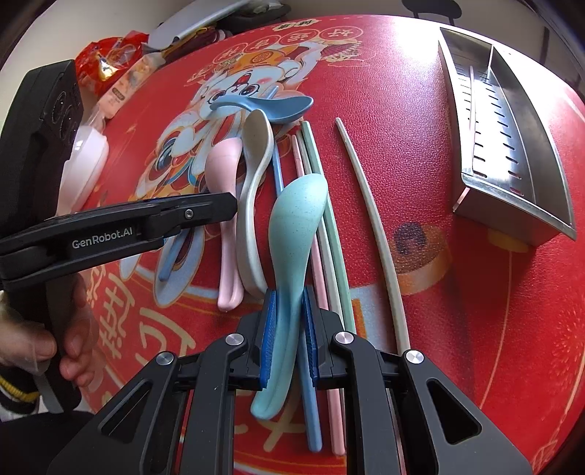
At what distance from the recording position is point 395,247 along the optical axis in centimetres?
12.2

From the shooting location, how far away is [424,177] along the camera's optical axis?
129mm

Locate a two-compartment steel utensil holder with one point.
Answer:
(512, 145)

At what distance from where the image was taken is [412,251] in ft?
0.386

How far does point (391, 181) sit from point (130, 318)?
0.825ft

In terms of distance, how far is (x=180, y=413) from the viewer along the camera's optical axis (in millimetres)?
54

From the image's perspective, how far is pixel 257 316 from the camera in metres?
0.096

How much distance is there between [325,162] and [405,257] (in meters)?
0.087

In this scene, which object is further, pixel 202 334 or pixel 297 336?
pixel 202 334

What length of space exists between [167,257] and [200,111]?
20.0 cm

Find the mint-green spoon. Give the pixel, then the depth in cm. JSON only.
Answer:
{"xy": [300, 212], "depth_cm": 11.7}

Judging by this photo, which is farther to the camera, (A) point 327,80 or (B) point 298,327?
(A) point 327,80

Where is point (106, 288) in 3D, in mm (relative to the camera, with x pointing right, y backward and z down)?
(-213, -199, 53)

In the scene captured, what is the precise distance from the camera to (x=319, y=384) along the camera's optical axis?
66 mm

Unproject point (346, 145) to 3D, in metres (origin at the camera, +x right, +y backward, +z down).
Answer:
(0.043, -0.151, -0.072)

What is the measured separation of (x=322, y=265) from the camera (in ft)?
0.425

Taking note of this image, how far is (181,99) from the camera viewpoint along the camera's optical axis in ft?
0.958

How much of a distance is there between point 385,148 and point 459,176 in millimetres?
59

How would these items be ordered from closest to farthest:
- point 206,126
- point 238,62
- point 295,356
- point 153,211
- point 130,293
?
point 153,211 < point 295,356 < point 130,293 < point 206,126 < point 238,62
